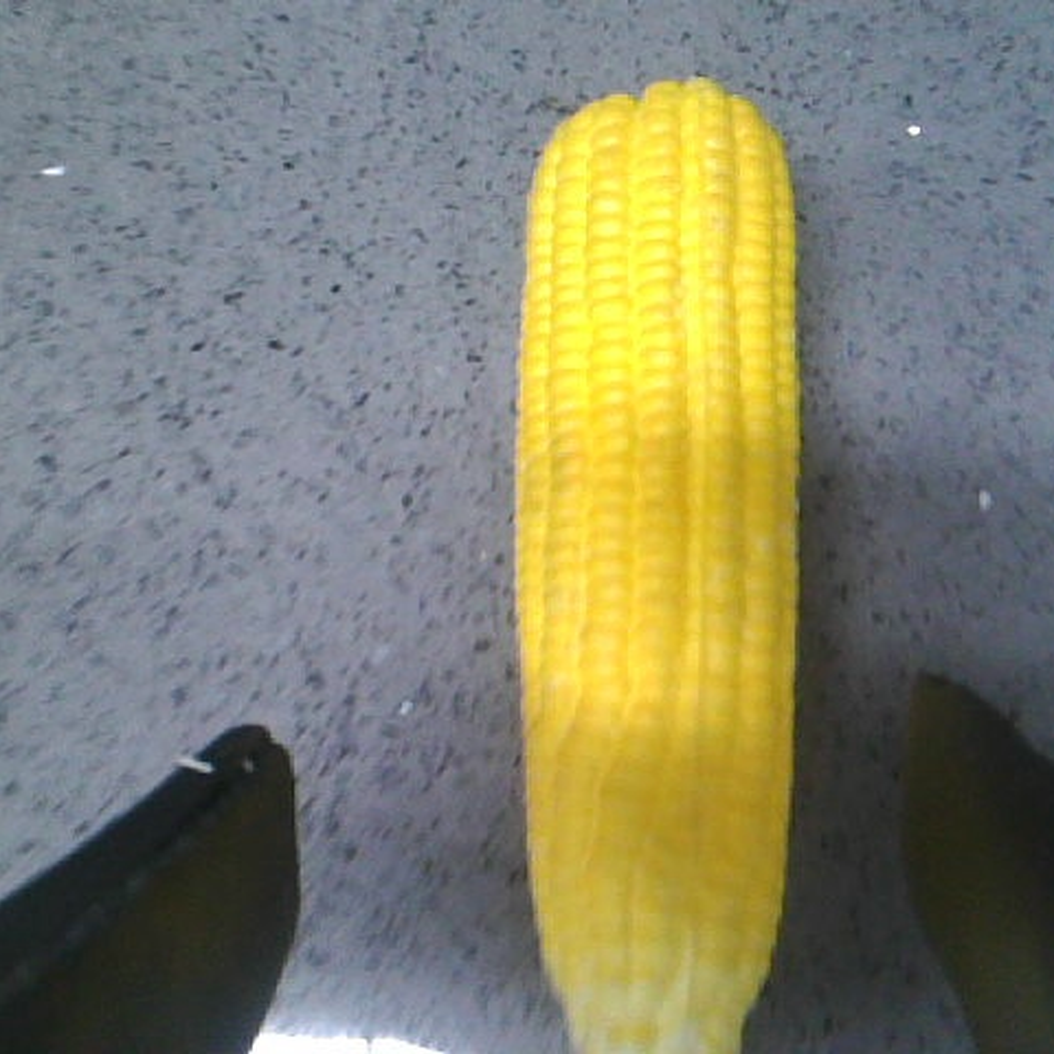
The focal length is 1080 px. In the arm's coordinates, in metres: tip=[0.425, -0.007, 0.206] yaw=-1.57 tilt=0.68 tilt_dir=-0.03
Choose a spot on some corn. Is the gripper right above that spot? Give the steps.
Corn: pixel (659, 361)
Where the gripper would land: (605, 817)
Offset right in the picture ≈ 0.010 m
Offset up in the picture ≈ 0.071 m
Picture right, in the arm's axes = (cos(yaw), sin(yaw)) = (cos(-1.57), sin(-1.57)) = (0.001, -1.000)
Picture up, in the arm's axes = (-sin(yaw), cos(yaw)) = (1.000, 0.001)
Move = offset right × picture right + offset up × picture up = 0.010 × (0.001, -1.000) + 0.071 × (1.000, 0.001) = (0.071, -0.010) m
Target = tip + move = (0.425, -0.007) + (0.071, -0.010) = (0.496, -0.017) m
Distance to move = √(0.071² + (-0.010)²) = 0.072 m
Lined up (within 0.02 m)? 0.072 ≥ 0.02, so no
